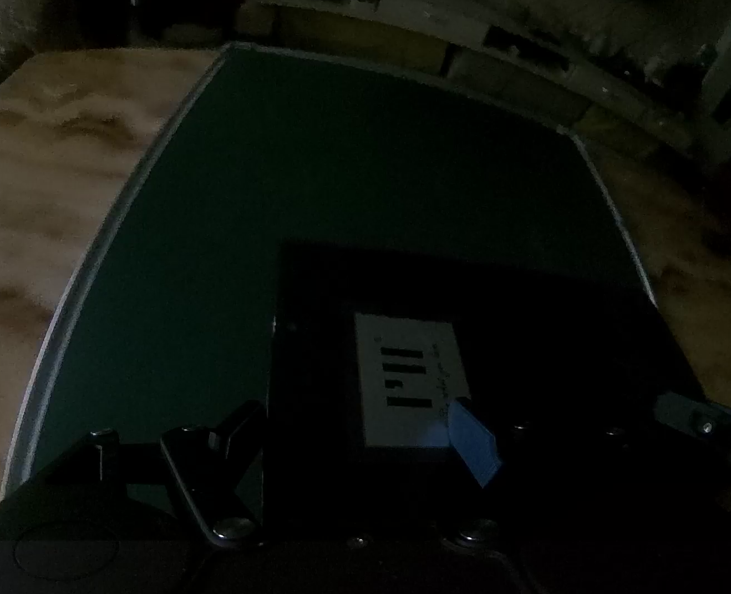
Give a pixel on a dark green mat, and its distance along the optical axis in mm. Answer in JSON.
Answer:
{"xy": [347, 172], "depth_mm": 378}

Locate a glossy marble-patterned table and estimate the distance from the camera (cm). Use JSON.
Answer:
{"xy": [14, 228], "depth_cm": 27.0}

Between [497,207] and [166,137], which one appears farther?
[497,207]

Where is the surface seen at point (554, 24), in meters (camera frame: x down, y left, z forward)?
(-1.312, -0.908, 1.516)

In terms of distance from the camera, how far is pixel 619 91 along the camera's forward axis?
1.522 metres

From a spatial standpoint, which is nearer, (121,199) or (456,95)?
(121,199)

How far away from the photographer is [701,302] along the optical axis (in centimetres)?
47.4

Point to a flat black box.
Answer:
[541, 339]

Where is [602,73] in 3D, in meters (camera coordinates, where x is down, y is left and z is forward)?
(-1.048, -1.107, 1.494)

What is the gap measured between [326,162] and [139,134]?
0.678 feet

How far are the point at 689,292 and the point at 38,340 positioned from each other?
0.756 m

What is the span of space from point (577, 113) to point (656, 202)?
1.406 metres

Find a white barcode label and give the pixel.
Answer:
(402, 372)

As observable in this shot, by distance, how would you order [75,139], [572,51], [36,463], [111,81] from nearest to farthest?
1. [36,463]
2. [75,139]
3. [111,81]
4. [572,51]

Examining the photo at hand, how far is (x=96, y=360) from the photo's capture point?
0.227 meters

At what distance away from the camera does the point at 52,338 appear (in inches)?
8.82

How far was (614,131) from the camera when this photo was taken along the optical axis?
1705 millimetres

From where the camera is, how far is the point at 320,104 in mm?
438

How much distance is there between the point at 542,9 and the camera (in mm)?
1469

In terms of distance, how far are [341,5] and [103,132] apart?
1.442 metres

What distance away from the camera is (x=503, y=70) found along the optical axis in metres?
1.569
